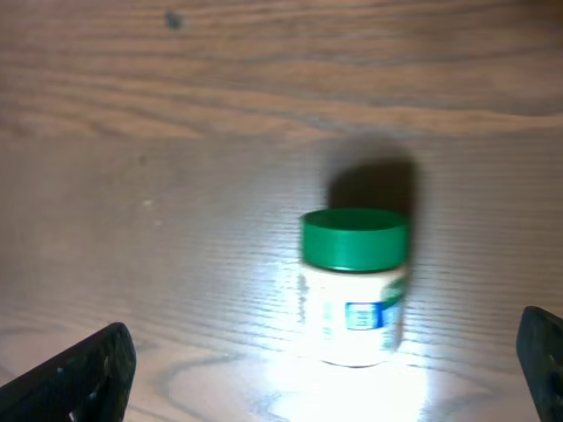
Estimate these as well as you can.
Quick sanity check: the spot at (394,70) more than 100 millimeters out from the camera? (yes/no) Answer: Yes
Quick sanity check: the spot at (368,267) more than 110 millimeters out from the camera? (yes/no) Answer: Yes
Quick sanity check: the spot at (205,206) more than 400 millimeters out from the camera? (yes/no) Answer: No
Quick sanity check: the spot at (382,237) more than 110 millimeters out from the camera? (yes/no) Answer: Yes
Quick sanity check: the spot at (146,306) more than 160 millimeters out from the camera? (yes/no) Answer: Yes
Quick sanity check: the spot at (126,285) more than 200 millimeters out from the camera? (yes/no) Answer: Yes
